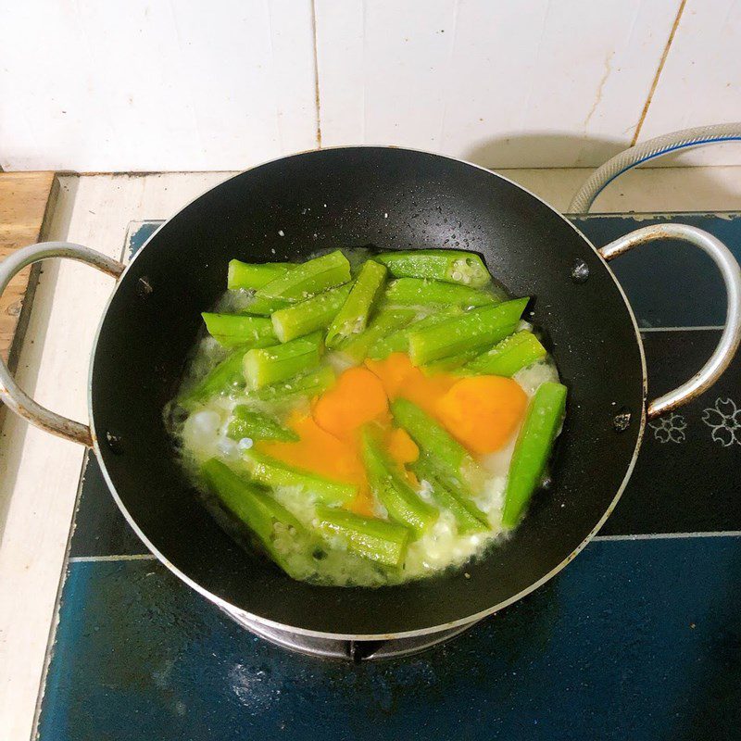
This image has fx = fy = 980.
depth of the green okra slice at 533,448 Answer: 50.3 cm.
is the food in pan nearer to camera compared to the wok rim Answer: No.
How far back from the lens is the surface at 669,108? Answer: 63.7 cm.
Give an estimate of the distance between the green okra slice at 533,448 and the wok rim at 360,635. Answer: 14.1 cm.
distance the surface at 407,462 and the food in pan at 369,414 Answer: 3.4 cm.
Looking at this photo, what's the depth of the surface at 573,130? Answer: 65.4 cm.
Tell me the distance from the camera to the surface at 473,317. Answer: 53.9 cm.
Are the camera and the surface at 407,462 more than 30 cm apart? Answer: Yes.
